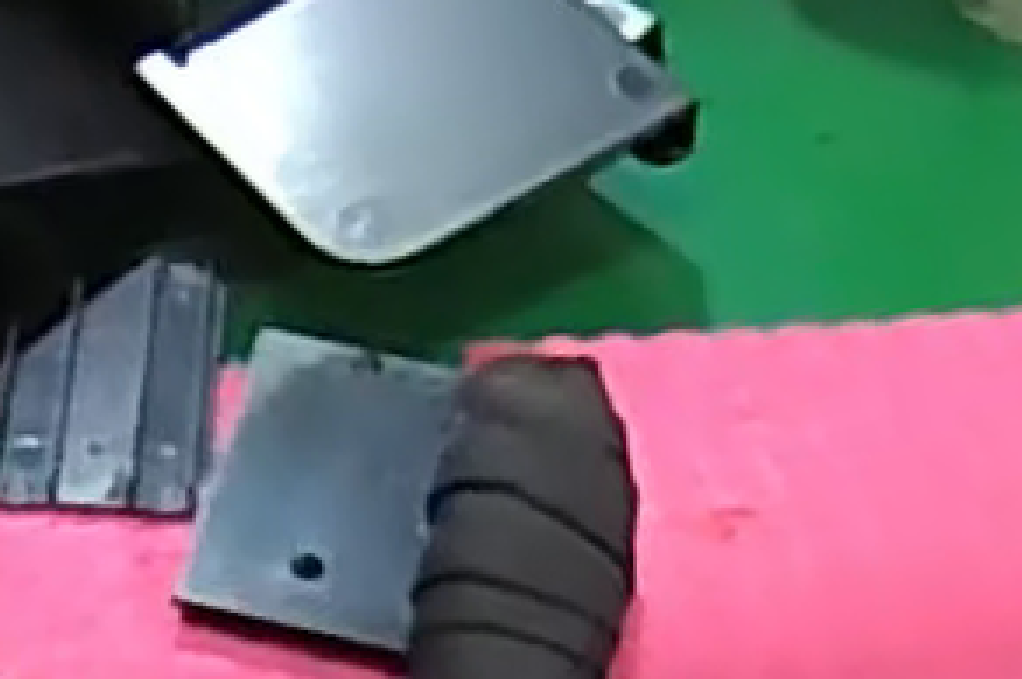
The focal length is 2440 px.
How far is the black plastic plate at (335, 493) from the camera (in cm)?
37.0
